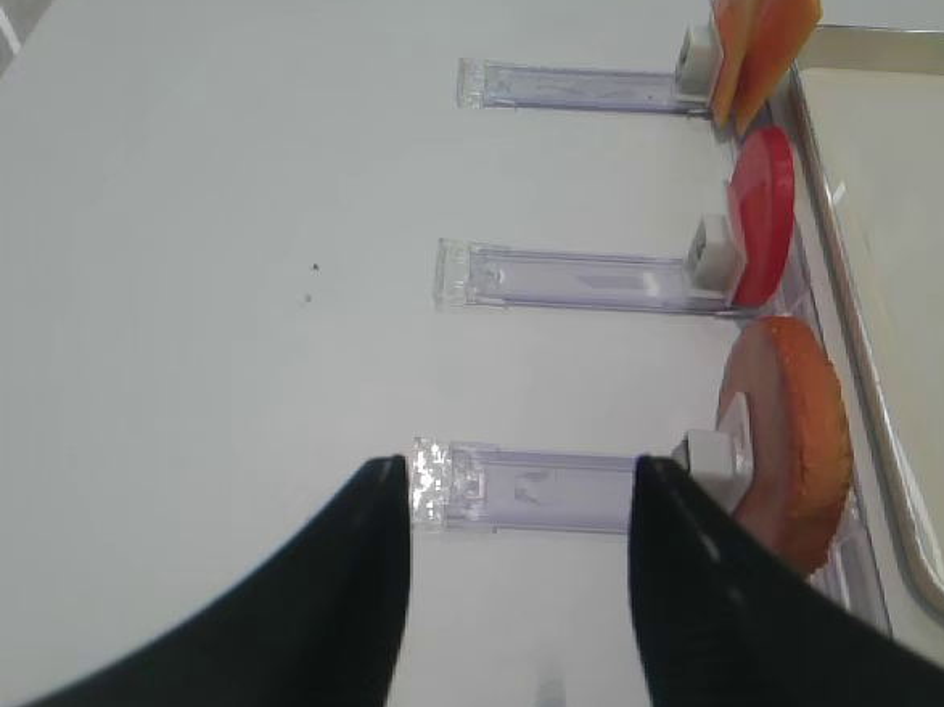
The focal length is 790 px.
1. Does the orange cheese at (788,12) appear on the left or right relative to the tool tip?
right
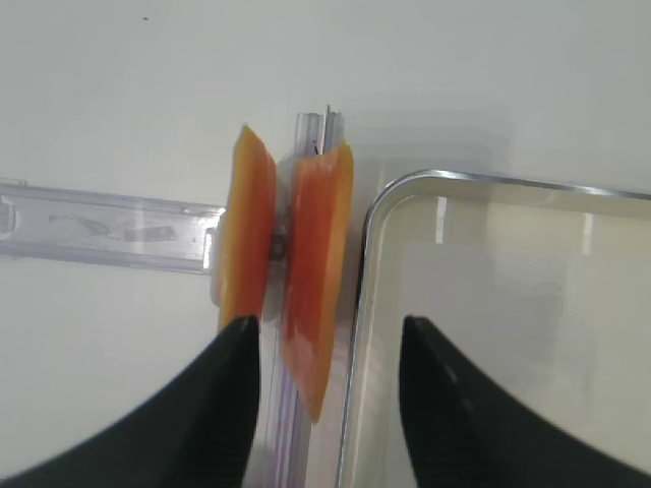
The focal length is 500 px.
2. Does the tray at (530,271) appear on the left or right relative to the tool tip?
right
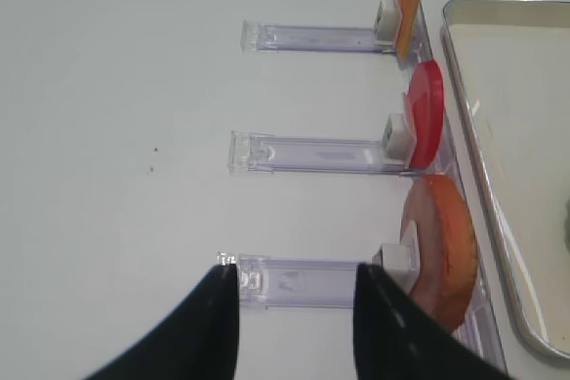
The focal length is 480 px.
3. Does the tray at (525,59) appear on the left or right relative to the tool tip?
right
